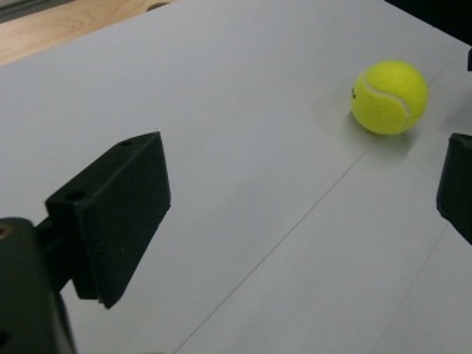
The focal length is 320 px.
The physical width of the fuzzy yellow-green tennis ball at (390, 93) comes out to six centimetres.
The depth of the fuzzy yellow-green tennis ball at (390, 93) is twenty-six centimetres.
